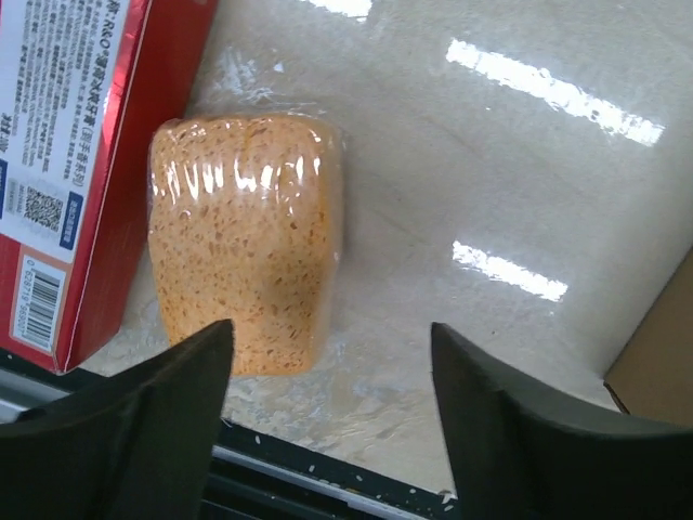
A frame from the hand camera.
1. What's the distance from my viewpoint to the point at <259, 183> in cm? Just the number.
15.7
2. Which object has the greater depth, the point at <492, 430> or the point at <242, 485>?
point at <242, 485>
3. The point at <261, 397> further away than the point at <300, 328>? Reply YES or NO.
YES
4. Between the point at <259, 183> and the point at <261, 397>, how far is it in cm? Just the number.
12.9
